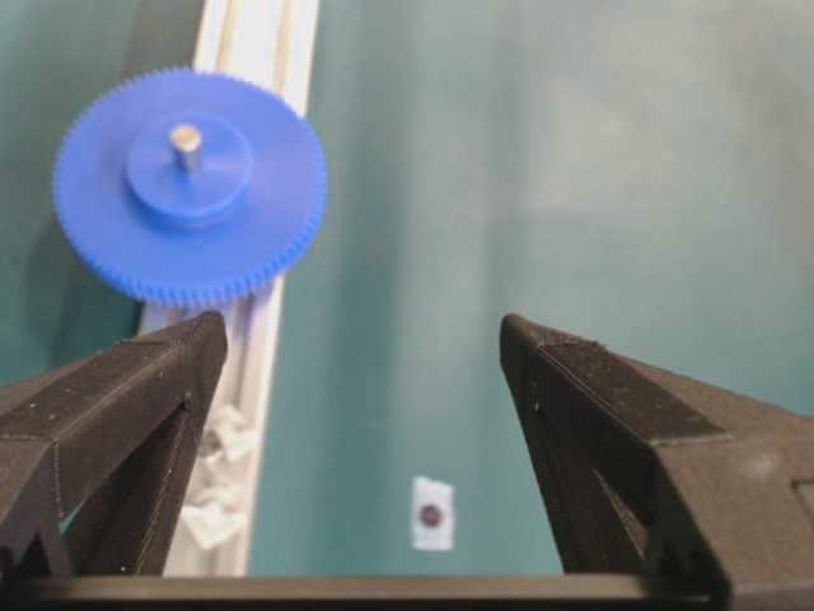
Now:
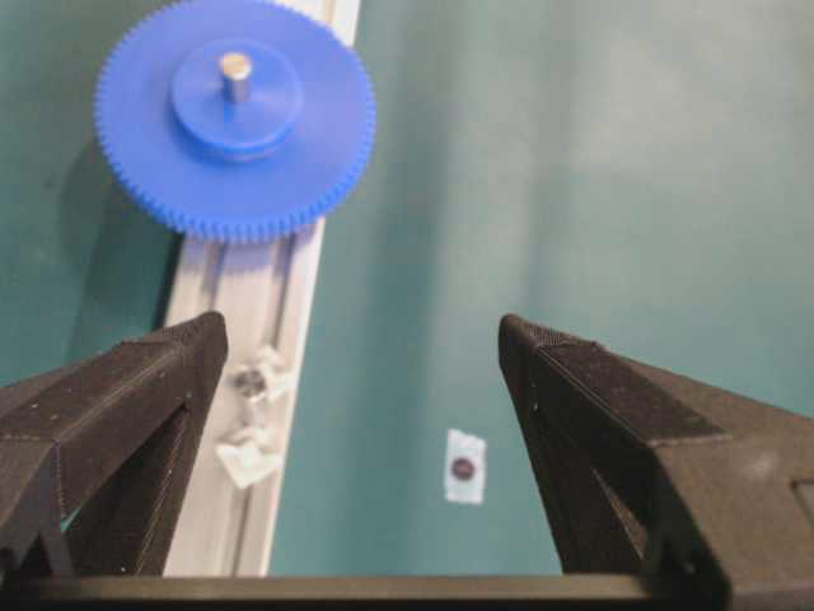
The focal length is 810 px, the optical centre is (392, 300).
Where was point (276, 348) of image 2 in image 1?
[238, 407]
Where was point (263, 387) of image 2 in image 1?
[220, 447]
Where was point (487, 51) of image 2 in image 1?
[436, 109]
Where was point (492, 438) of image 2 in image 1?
[460, 483]
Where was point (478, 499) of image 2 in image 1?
[448, 545]
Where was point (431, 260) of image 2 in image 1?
[391, 312]
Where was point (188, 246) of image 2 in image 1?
[150, 312]
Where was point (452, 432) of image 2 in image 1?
[418, 480]
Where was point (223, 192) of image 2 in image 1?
[179, 259]
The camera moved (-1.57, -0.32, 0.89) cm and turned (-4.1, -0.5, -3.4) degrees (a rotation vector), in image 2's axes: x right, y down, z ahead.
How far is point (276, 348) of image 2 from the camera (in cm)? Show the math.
Match in image 1: (238, 407)
Lens distortion: small
With the camera's turn undone = (238, 407) rotated by (4.1, 0.5, 3.4) degrees = (242, 339)
Shift in x = 242 - 276 = -34 px
Pixels from centre = 242 - 392 = -150 px
Depth = (focal length * move right - pixels from centre * move ahead) / shift = (810 * (-1.57) - (-150) * 0.89) / (-34) = (-1271.7 - (-133.5)) / (-34) = -1138.2 / (-34) = 33.5 cm
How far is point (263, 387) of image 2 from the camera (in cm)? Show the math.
Match in image 1: (220, 447)
Lens distortion: small
With the camera's turn undone = (220, 447) rotated by (4.1, 0.5, 3.4) degrees = (222, 378)
Shift in x = 222 - 263 = -41 px
Pixels from centre = 222 - 392 = -170 px
Depth = (focal length * move right - pixels from centre * move ahead) / shift = (810 * (-1.57) - (-170) * 0.89) / (-41) = (-1271.7 - (-151.3)) / (-41) = -1120.4 / (-41) = 27.3 cm
